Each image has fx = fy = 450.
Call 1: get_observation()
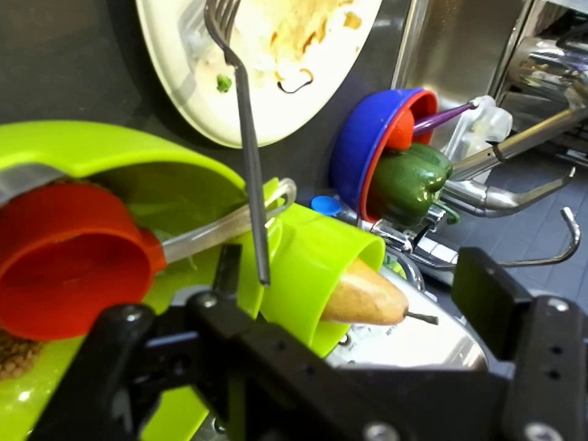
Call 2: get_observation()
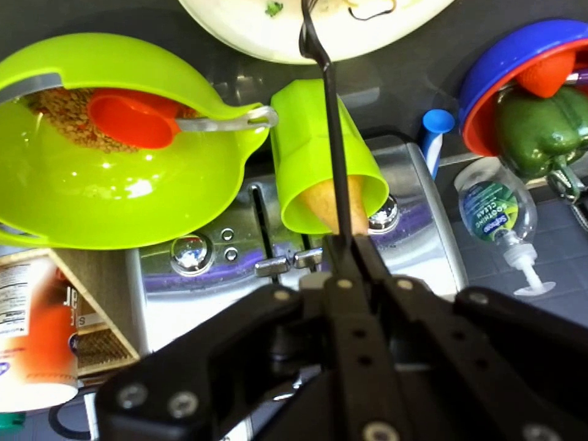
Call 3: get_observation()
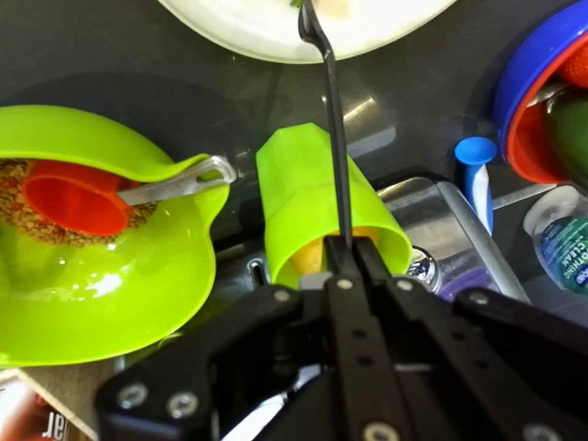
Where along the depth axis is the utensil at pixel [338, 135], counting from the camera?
Approx. 17.7 cm

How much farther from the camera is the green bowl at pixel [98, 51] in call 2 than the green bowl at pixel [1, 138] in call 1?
12.6 cm

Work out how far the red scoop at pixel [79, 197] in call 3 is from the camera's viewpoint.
Approx. 28.1 cm

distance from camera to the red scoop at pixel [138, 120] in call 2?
Approx. 33.7 cm

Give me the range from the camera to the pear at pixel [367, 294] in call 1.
Approx. 26.2 cm

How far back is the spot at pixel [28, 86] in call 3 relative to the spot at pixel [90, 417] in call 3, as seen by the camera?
Approx. 17.5 cm

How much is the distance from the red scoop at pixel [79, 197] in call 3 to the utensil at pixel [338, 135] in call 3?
Approx. 18.8 cm

